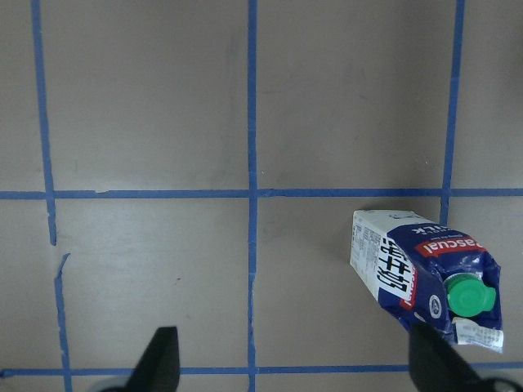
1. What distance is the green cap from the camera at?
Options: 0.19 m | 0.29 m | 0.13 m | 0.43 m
0.29 m
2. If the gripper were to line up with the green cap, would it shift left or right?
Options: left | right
right
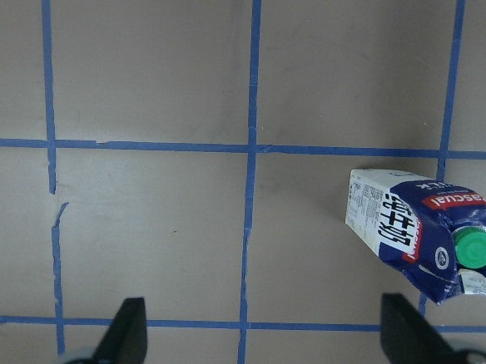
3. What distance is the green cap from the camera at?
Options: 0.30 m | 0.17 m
0.30 m
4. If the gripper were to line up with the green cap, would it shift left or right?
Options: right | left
right
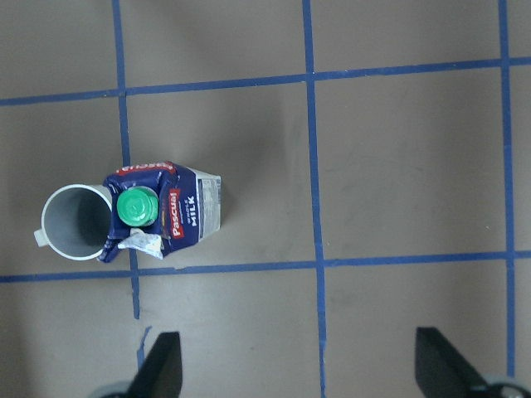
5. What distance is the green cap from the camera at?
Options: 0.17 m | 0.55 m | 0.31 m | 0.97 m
0.31 m
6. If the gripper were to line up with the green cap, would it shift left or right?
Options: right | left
left
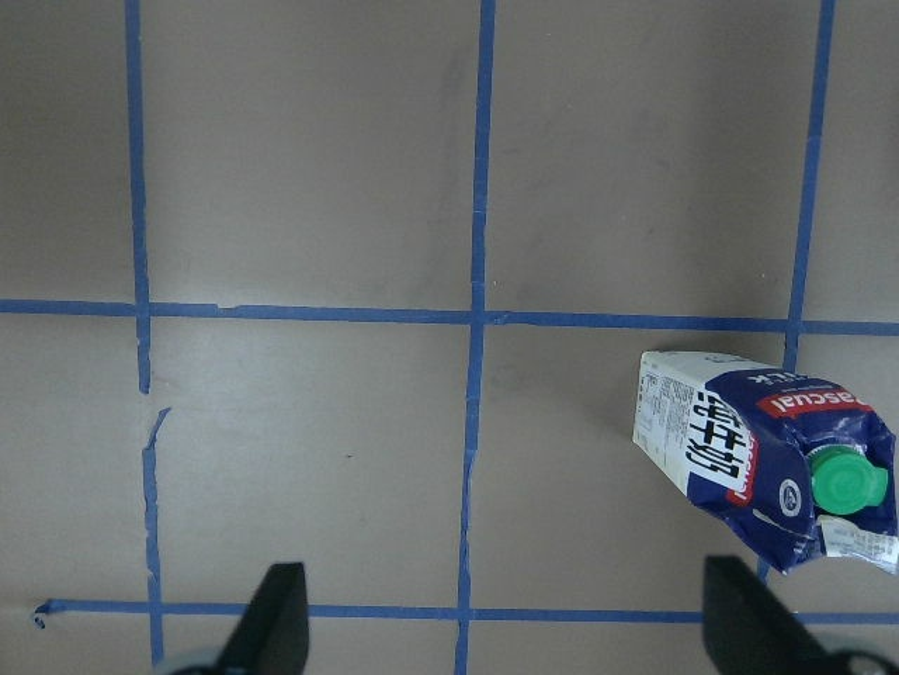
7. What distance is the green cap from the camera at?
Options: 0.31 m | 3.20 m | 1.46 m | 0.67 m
0.31 m
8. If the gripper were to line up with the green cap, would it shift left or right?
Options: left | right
right
